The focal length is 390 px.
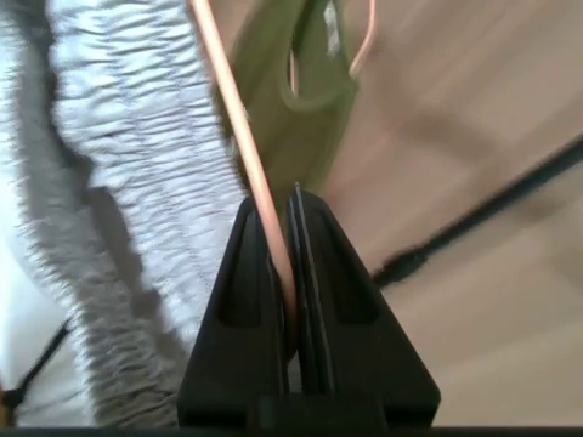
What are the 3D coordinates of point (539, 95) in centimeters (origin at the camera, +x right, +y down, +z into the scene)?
(35.1, -17.5, 59.4)

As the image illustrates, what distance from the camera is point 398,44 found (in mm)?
621

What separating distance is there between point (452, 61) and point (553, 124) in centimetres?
17.3

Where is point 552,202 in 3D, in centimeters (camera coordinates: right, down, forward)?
(43.2, -2.7, 70.0)

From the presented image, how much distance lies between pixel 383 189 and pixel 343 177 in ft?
0.263

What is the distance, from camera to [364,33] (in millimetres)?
634

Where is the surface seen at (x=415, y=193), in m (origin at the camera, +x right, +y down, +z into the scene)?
(0.229, -0.047, 0.763)

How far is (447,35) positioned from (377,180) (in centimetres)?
27.2

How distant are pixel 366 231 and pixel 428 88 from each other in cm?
32.3

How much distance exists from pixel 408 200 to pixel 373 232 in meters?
0.113

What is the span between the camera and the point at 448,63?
0.613 metres

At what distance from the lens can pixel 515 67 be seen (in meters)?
0.585

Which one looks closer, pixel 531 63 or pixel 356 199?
pixel 531 63

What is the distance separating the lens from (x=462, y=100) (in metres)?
0.636

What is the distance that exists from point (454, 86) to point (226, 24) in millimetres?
420

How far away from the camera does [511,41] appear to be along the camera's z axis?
1.862ft

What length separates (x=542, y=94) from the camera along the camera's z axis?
23.33 inches

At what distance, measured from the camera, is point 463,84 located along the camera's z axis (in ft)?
2.042

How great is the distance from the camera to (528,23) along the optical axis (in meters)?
0.548
